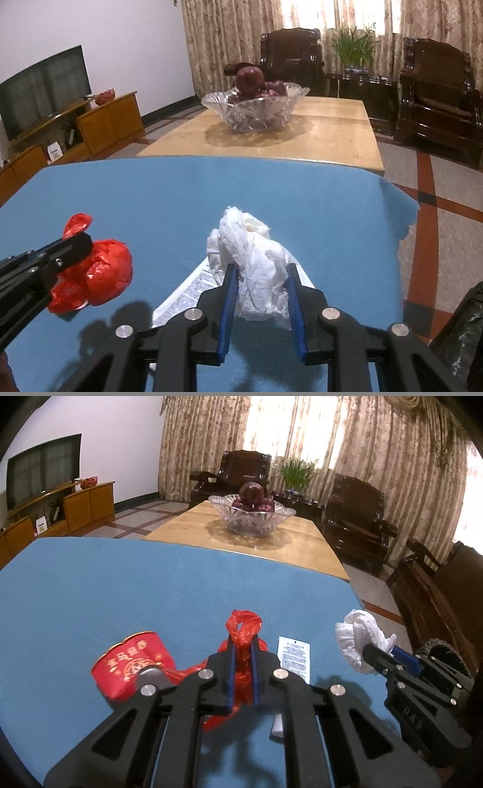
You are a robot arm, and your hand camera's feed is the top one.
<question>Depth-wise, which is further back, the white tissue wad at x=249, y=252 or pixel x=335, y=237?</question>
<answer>pixel x=335, y=237</answer>
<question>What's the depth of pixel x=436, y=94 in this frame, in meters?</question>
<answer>1.398 m</answer>
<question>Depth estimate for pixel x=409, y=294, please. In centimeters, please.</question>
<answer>57.5 cm</answer>
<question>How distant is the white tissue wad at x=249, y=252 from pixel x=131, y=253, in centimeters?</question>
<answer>20.6 cm</answer>
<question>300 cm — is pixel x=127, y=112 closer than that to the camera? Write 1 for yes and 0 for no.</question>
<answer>1</answer>
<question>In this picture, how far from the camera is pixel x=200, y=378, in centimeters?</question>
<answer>13.2 cm</answer>
